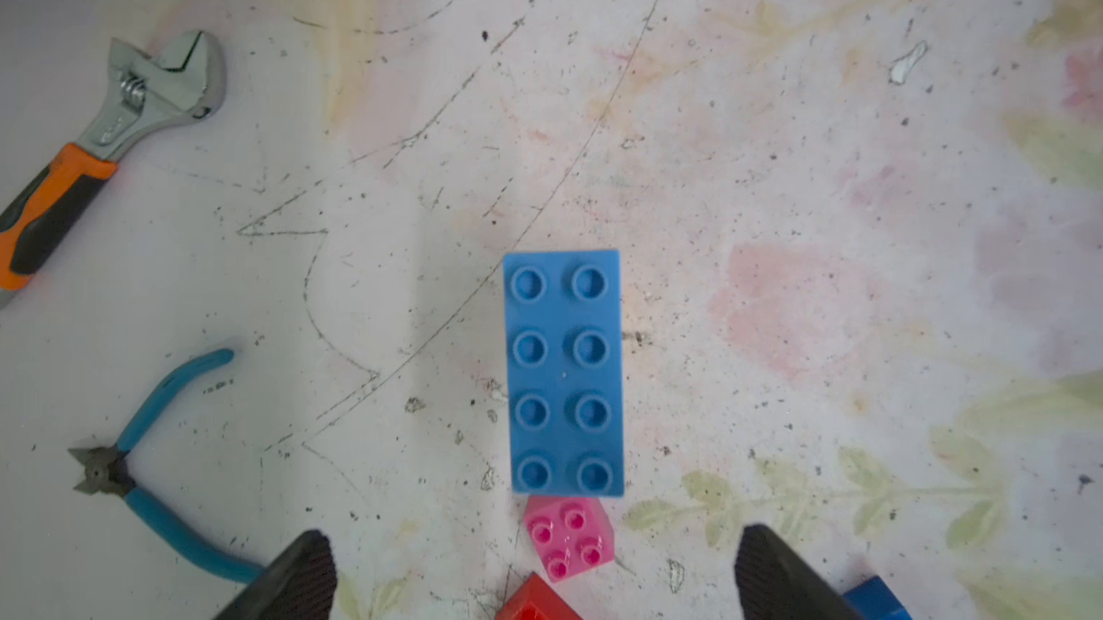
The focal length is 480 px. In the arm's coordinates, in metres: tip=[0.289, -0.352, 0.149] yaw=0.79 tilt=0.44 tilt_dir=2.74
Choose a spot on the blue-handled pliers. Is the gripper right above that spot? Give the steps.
Blue-handled pliers: at (103, 472)
Where the gripper would land: (558, 474)
Error right in the image ~ -0.260 m
Error up in the image ~ -0.055 m
Image right, in the arm's axes = (cos(yaw), sin(yaw)) = (cos(0.79), sin(0.79)) = (0.704, 0.710)
Image up, in the arm's axes = (-sin(yaw), cos(yaw)) = (-0.710, 0.704)
Move = error right * image right + error up * image up = -0.260 * (0.704, 0.710) + (-0.055) * (-0.710, 0.704) = (-0.144, -0.223) m
Target = tip + move = (0.289, -0.352) + (-0.144, -0.223) = (0.145, -0.575) m
Length of the move = sqrt((-0.144)**2 + (-0.223)**2) = 0.265 m
Lined up (within 0.02 m)? 0.265 >= 0.02, so no
